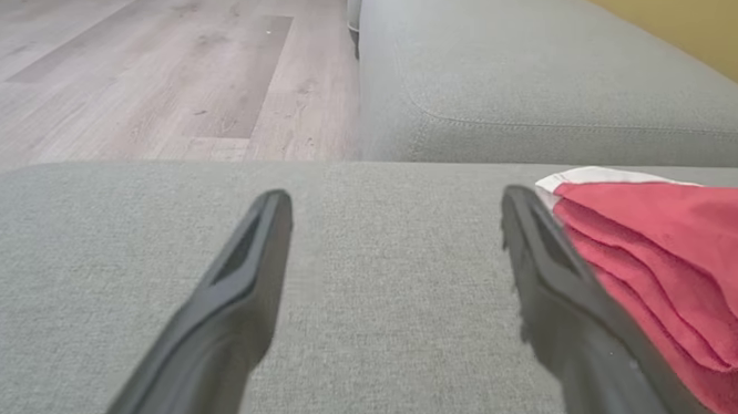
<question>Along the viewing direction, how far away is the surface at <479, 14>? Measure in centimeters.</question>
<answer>96.8cm</answer>
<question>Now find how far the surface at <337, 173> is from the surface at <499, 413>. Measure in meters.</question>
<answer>0.245m</answer>
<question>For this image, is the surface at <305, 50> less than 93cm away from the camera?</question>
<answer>no</answer>
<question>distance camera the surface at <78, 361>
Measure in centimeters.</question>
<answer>26.4cm</answer>
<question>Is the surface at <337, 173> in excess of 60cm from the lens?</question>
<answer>no</answer>
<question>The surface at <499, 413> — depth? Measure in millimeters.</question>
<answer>243mm</answer>
